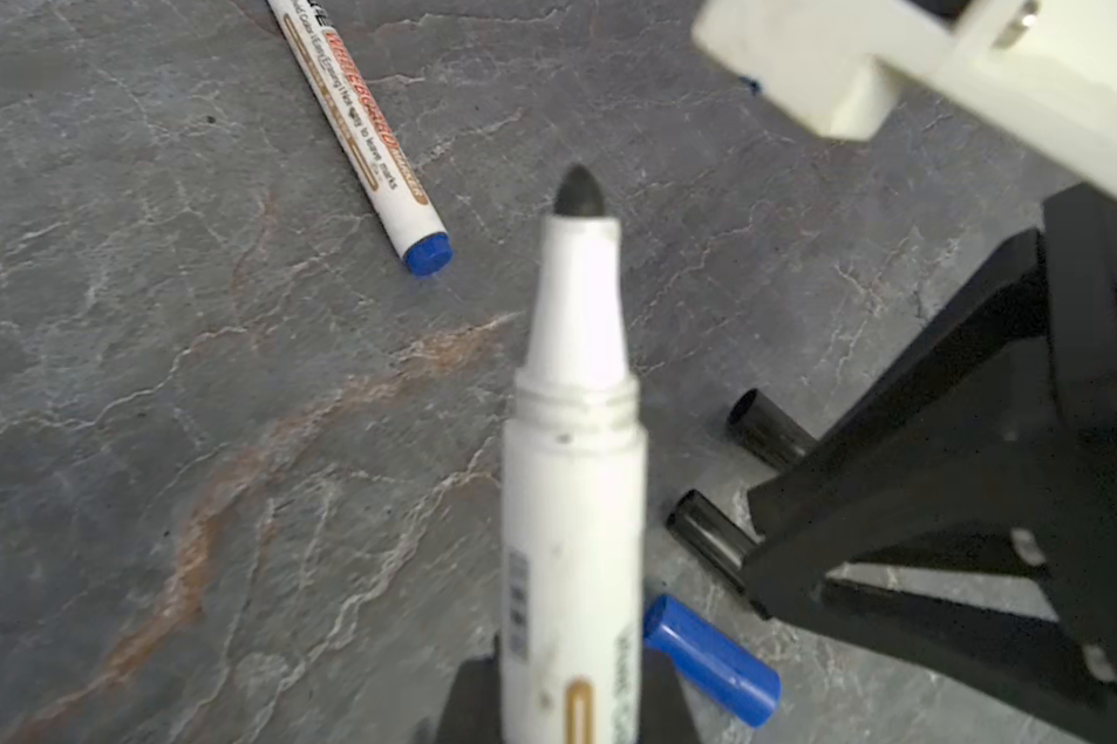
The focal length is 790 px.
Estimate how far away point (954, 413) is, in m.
0.124
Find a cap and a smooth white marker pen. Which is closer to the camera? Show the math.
Cap: at (754, 695), depth ≈ 19.0 cm
Smooth white marker pen: at (573, 441), depth ≈ 6.9 cm
Compare the depths: 6.9 < 19.0
Answer: smooth white marker pen
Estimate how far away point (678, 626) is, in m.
0.191
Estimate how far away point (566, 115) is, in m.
0.267
